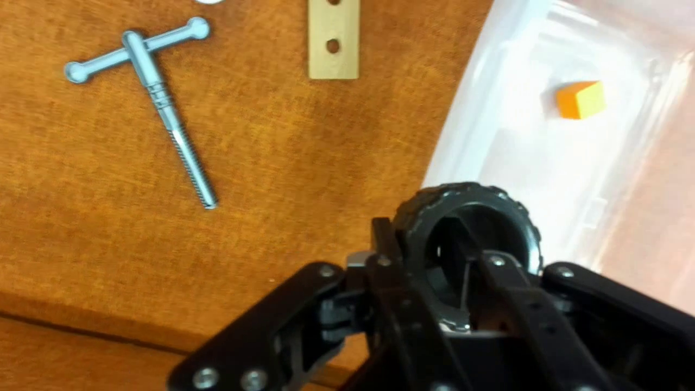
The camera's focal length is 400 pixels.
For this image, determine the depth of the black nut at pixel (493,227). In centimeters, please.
Approximately 16.8 centimeters.
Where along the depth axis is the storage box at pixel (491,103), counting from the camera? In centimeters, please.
Its depth is about 35.2 centimeters.
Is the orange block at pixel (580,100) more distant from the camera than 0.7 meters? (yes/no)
No
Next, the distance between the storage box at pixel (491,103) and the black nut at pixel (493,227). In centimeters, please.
Around 21.7 centimeters, point to point.
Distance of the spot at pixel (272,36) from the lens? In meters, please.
It's about 0.313 meters away.
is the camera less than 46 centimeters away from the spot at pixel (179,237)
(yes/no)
Yes
